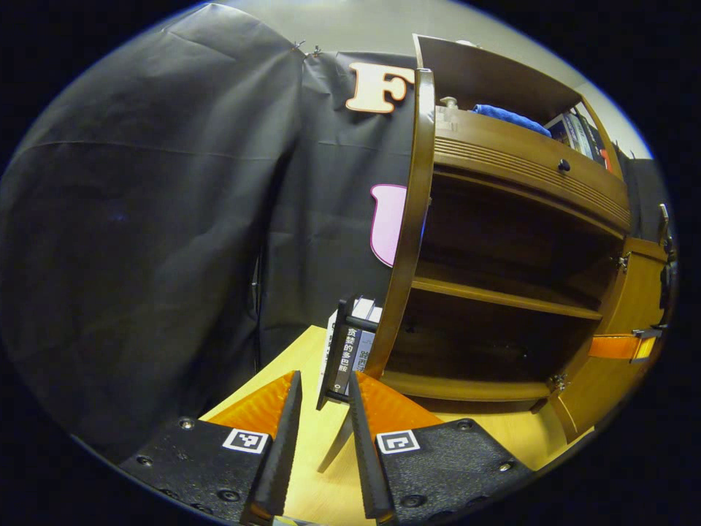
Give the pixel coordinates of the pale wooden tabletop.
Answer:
(308, 452)

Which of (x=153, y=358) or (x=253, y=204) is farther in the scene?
(x=253, y=204)

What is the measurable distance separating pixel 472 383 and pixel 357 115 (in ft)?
3.14

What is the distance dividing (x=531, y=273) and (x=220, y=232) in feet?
2.92

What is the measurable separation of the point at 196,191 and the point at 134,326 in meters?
0.34

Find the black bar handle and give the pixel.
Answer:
(336, 357)

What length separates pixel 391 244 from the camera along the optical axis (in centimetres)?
74.2

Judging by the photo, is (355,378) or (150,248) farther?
(150,248)

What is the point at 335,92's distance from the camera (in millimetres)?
633

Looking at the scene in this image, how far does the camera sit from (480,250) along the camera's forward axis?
2.071 ft

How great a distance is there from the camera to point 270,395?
0.316 ft

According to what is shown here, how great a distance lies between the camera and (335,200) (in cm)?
71.9

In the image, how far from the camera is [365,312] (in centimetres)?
49.4

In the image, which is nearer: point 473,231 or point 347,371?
point 347,371

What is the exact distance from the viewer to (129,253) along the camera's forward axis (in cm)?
27.6

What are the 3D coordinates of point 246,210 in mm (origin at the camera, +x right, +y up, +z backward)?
(-250, 146, -515)

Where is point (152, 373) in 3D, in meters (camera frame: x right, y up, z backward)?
(-0.443, -0.289, -0.330)

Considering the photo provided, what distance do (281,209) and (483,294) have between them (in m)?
0.58

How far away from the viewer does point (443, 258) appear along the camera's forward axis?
665mm
